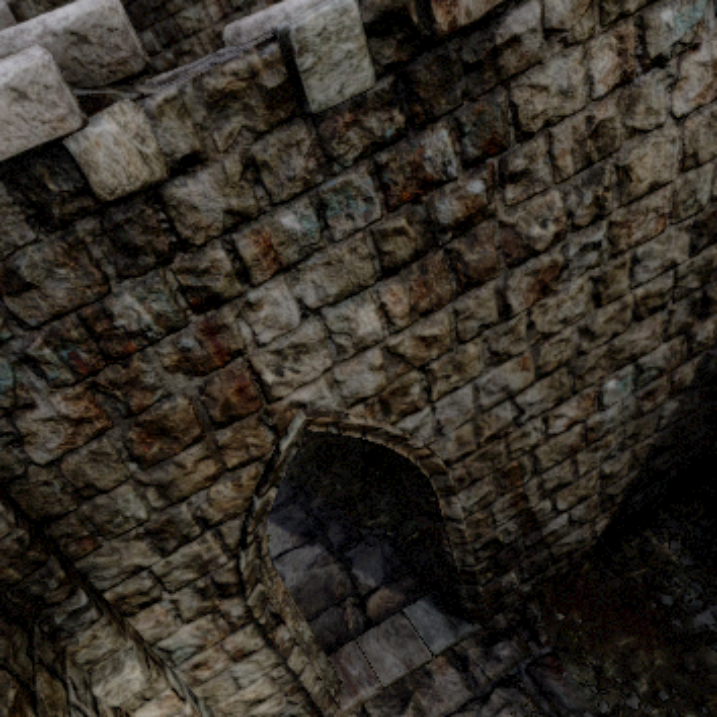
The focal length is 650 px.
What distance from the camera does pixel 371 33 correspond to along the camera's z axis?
369 centimetres

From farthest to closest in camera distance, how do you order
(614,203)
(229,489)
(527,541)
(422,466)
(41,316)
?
(527,541), (422,466), (614,203), (229,489), (41,316)

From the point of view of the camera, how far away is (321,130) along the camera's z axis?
150 inches

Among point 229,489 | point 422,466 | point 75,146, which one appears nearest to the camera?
point 75,146

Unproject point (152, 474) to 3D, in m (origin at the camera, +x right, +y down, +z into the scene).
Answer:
(-1.44, 0.82, 4.38)

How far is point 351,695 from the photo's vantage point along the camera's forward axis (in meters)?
7.09

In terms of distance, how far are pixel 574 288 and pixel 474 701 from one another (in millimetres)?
4571

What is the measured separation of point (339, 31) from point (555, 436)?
4210mm

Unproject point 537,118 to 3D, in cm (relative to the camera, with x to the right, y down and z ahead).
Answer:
(115, -155, 444)

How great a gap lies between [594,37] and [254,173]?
2.38m

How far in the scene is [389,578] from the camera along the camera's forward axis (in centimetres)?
832

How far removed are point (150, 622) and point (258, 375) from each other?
236cm

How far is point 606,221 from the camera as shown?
16.7 ft

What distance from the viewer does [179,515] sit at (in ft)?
15.2

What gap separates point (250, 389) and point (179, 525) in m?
1.22

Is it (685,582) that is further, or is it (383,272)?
(685,582)

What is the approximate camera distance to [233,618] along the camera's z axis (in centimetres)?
543

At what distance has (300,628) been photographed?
621 cm

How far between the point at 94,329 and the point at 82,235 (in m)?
0.56

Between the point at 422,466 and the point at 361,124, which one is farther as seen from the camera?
the point at 422,466

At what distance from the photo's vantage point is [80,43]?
3464mm

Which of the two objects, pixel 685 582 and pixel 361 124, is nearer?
pixel 361 124

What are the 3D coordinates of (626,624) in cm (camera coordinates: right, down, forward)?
(289, 292, 709)
